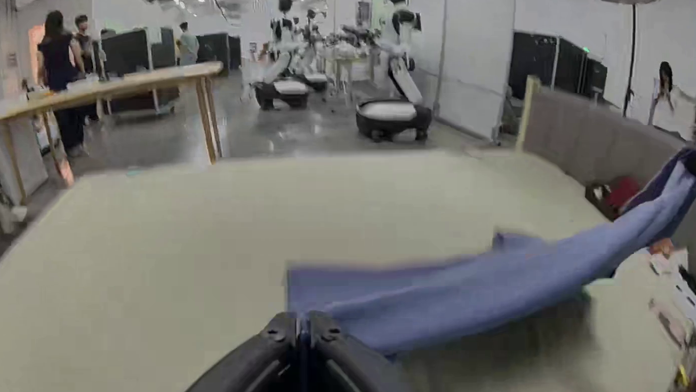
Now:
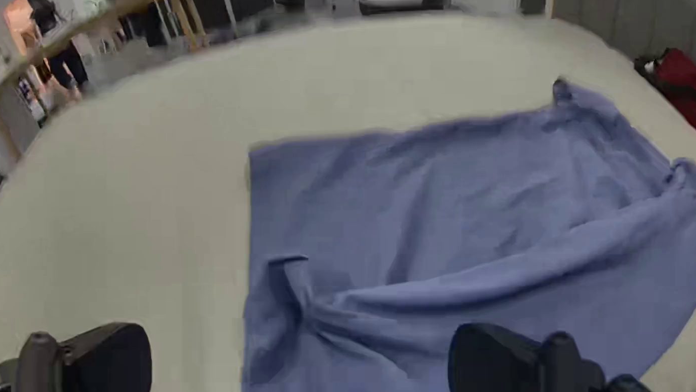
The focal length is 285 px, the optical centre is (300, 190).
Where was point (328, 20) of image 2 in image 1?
[325, 124]
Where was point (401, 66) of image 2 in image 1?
[390, 213]
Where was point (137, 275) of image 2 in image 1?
[203, 357]
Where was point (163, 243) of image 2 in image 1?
[222, 337]
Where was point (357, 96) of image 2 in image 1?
[357, 240]
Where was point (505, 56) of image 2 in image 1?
[472, 202]
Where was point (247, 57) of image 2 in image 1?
[268, 178]
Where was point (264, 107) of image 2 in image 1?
[288, 238]
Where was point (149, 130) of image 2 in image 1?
[190, 234]
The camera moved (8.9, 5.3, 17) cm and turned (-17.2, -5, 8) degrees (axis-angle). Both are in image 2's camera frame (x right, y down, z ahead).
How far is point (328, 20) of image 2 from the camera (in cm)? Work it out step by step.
Same point in image 1: (325, 124)
Lens distortion: too large to triangulate
Depth by eye ≈ 257.1 cm
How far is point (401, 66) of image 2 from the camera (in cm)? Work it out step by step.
Same point in image 1: (390, 213)
Lens distortion: too large to triangulate
Depth by eye ≈ 49.2 cm
